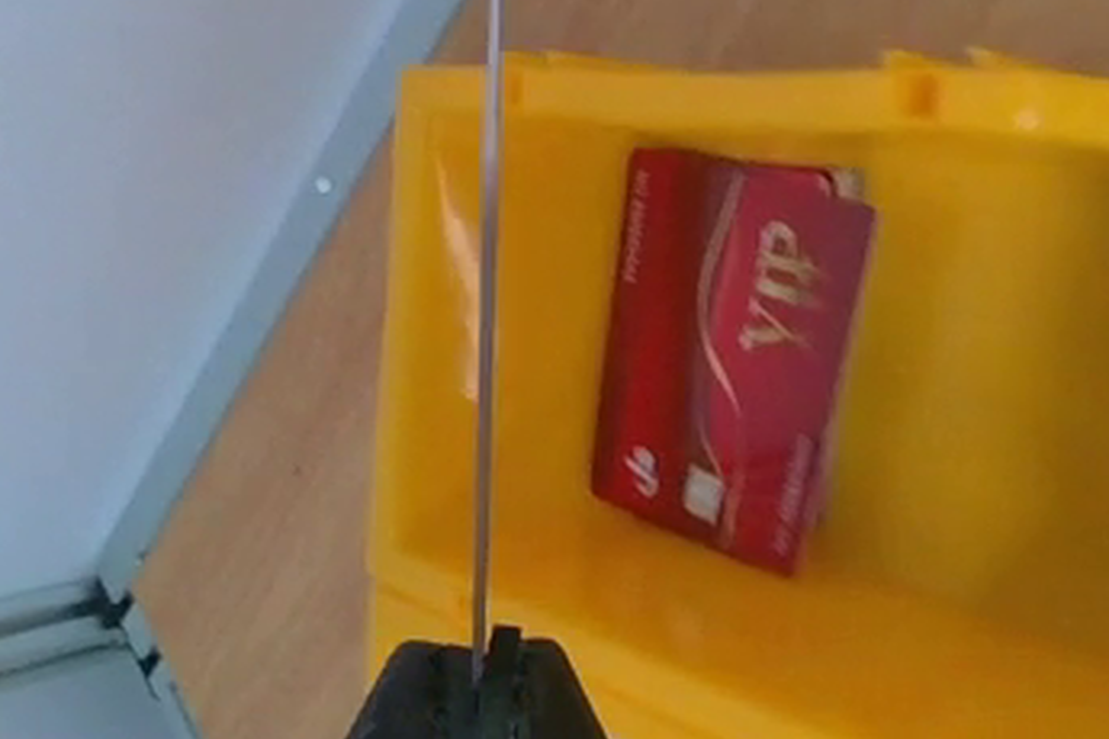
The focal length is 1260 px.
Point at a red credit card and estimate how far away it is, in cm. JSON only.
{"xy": [740, 268], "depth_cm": 28.3}
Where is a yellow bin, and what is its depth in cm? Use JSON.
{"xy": [1027, 689], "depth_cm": 23.0}
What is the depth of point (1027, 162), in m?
0.254
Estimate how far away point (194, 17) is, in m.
0.364
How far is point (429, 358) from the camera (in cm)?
28.3
